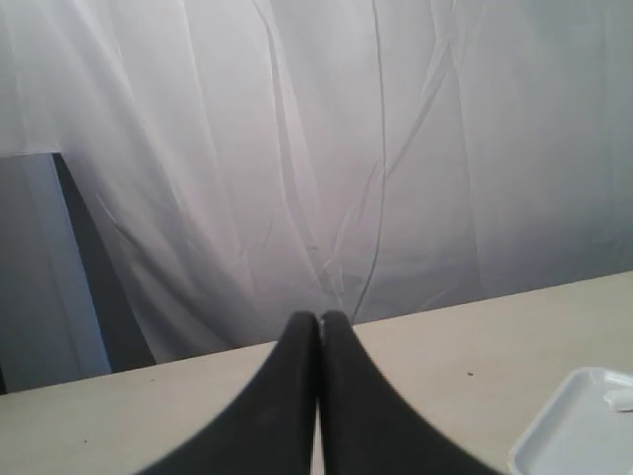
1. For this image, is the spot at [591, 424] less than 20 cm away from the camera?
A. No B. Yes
A. No
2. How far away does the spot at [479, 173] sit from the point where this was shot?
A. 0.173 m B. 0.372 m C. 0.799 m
C. 0.799 m
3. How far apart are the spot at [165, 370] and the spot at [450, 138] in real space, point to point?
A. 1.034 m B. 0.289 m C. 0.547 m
C. 0.547 m
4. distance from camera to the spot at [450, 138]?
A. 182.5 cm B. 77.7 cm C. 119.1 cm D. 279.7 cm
B. 77.7 cm
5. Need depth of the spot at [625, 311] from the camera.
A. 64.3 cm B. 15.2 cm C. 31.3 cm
A. 64.3 cm
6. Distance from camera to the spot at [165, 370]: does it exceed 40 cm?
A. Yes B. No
A. Yes
